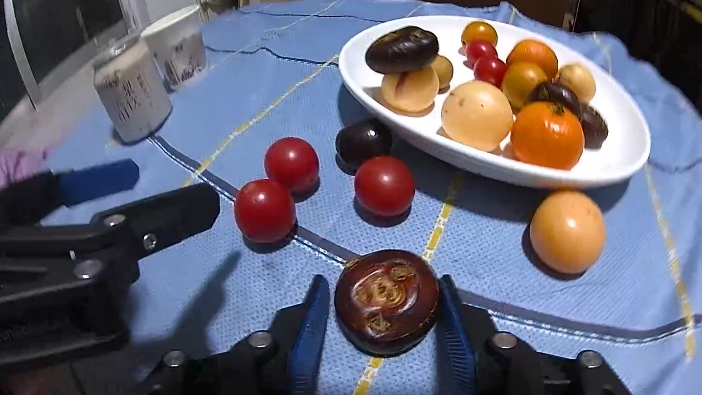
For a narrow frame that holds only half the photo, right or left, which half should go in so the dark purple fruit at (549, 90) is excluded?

Left.

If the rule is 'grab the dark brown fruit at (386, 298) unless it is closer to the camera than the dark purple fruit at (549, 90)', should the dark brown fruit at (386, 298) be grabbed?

No.

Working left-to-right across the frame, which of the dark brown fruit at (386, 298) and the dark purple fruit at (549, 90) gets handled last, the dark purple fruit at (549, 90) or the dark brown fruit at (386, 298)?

The dark purple fruit.

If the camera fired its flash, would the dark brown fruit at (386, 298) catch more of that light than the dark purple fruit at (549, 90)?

Yes.

